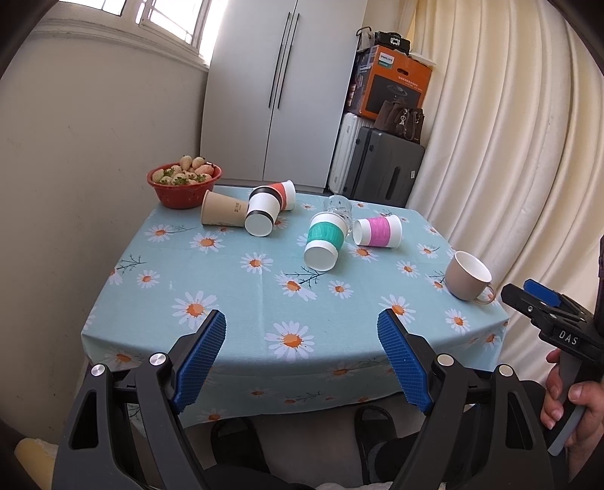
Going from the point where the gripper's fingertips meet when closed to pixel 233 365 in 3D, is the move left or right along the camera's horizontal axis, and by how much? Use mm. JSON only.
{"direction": "left", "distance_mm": 81}

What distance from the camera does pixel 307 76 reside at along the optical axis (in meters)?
1.285

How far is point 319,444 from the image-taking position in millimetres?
459

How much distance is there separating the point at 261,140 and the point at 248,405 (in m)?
1.630

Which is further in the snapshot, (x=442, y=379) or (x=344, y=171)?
(x=344, y=171)

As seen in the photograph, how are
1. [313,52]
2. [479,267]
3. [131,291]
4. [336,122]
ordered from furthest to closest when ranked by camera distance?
[336,122]
[313,52]
[479,267]
[131,291]

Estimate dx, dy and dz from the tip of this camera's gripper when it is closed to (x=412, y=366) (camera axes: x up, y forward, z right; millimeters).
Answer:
(-8, -57, 42)

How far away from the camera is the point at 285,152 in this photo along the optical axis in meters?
1.623

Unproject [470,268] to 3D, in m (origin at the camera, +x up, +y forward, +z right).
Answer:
(-0.035, 0.416, 0.369)

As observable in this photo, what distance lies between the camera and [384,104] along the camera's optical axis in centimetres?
115.5

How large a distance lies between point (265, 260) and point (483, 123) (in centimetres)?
123.2

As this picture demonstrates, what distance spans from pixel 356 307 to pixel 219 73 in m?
1.682

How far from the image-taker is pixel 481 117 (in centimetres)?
76.6

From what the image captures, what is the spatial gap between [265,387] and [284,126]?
163.6cm

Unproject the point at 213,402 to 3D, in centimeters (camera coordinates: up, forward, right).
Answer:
(-24.9, 30.6, -14.8)

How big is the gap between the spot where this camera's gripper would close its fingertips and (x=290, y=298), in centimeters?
20.5

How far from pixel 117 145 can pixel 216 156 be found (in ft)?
3.554

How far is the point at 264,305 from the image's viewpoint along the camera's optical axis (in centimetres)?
31.3

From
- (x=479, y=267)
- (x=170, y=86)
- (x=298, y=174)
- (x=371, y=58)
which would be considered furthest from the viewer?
(x=298, y=174)

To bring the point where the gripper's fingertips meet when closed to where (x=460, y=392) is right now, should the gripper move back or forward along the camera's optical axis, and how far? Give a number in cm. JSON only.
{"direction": "back", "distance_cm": 7.7}

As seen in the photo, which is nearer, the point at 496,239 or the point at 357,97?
the point at 496,239

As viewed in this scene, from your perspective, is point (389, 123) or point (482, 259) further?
point (389, 123)

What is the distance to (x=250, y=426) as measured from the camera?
456 mm

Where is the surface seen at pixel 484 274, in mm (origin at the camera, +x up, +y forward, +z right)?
(-47, 384, 387)

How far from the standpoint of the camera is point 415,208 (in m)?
1.341

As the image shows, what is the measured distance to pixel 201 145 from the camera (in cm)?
146.8

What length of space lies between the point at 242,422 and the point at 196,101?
67.11 inches
